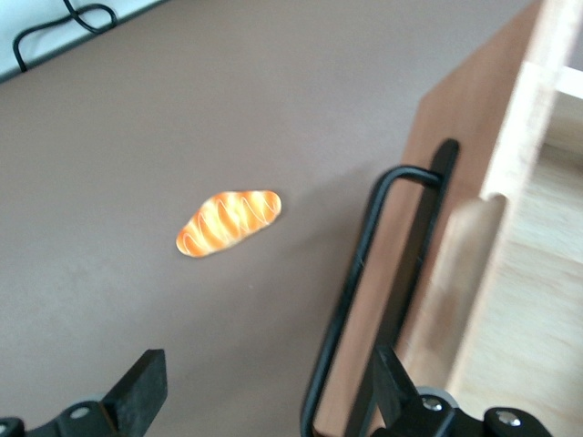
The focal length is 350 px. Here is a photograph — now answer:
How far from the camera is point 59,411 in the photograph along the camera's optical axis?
449mm

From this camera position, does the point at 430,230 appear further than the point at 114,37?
No

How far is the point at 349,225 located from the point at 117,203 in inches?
11.51

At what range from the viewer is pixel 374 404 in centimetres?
18.1

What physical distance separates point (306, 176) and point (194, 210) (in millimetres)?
147

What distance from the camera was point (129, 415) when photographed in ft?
0.377

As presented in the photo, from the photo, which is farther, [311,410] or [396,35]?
[396,35]

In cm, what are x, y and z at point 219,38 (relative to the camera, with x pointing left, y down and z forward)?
(9.4, -23.1, 43.9)

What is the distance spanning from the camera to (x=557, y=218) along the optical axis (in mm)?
244

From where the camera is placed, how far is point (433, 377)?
15.4cm

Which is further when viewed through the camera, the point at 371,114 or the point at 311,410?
the point at 371,114

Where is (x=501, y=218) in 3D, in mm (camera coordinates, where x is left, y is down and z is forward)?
(-86, -2, 145)

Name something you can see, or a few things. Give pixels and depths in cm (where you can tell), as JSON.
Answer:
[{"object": "thin black wire handle", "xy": [355, 274]}, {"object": "small orange bread roll", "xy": [229, 221], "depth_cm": 41.3}]

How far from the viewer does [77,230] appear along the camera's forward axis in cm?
44.2

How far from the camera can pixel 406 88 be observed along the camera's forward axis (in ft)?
1.456

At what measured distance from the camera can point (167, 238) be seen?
0.444 m

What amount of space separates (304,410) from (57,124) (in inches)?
17.67

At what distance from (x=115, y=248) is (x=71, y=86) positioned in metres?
0.208
